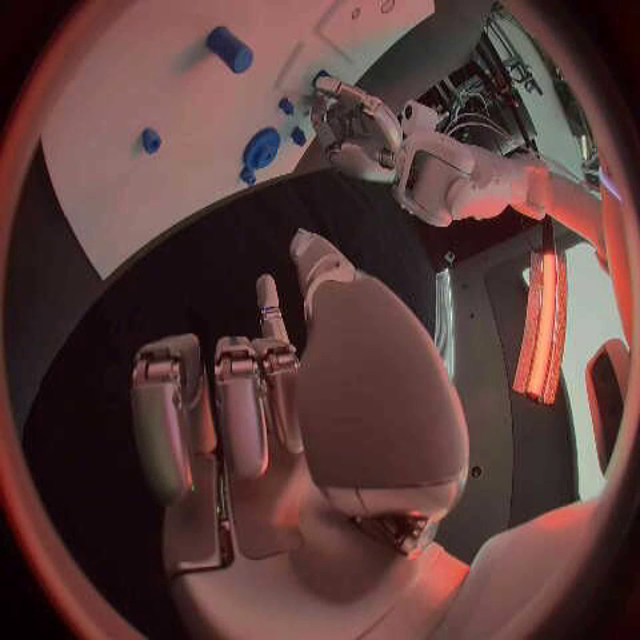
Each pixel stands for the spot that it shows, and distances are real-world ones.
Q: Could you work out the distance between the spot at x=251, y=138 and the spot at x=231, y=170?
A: ~5 cm.
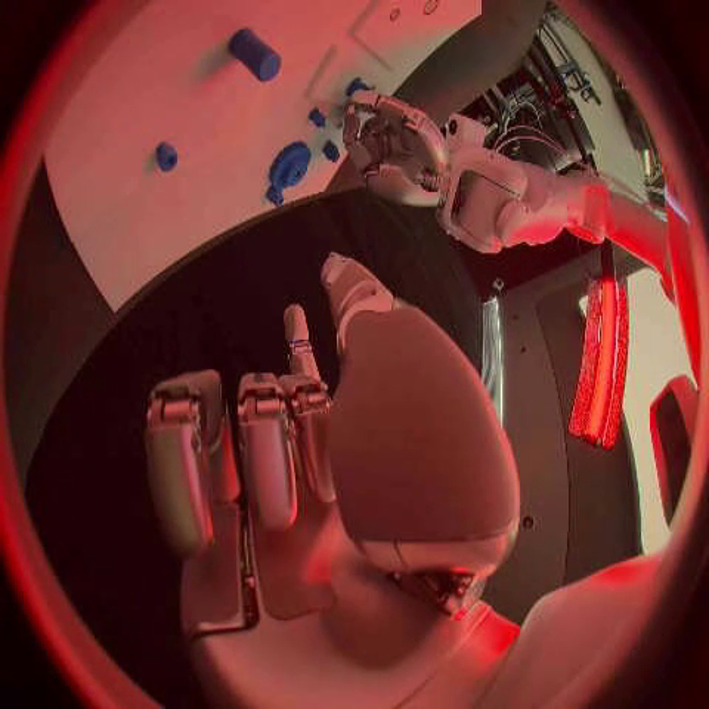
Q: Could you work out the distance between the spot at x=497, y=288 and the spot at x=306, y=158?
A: ~277 cm.
